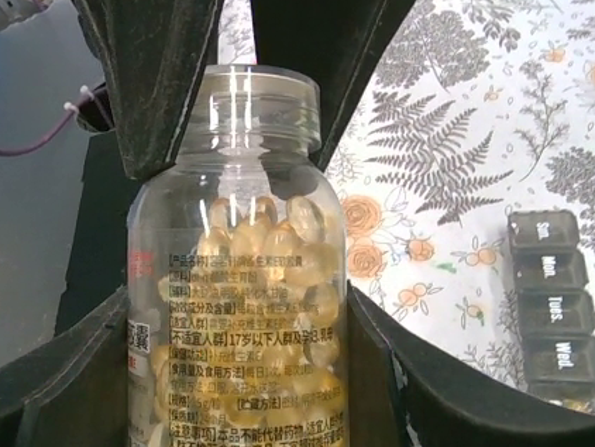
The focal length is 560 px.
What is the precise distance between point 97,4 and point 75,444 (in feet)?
0.29

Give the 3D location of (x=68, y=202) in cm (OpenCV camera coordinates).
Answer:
(-21.8, -2.0, 50.8)

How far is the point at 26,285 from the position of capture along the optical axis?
458 millimetres

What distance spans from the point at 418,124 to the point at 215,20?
386 mm

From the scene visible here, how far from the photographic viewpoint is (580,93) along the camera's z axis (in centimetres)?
45.2

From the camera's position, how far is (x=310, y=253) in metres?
0.11

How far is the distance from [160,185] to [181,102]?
0.72 inches

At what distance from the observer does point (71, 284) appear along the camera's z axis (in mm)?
448

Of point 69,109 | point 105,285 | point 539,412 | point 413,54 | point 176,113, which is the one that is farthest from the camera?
point 69,109

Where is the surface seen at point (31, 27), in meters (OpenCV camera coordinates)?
(-0.370, -0.273, 0.738)

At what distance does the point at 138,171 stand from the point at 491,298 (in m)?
0.30

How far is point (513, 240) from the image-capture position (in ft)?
1.20

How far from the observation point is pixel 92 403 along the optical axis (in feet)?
0.30

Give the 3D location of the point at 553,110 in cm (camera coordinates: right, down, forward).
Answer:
(19.8, -8.8, 44.8)

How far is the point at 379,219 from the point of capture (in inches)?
16.60

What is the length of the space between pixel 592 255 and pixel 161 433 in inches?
13.43

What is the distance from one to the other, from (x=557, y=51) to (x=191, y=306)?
47.6 centimetres

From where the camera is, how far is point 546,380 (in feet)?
1.02

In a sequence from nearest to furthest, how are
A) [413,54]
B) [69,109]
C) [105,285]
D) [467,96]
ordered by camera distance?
[105,285] → [467,96] → [413,54] → [69,109]

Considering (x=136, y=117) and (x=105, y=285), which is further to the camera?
(x=105, y=285)

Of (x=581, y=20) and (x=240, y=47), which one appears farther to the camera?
(x=240, y=47)

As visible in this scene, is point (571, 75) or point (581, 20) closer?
point (571, 75)

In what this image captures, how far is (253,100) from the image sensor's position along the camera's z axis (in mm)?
111
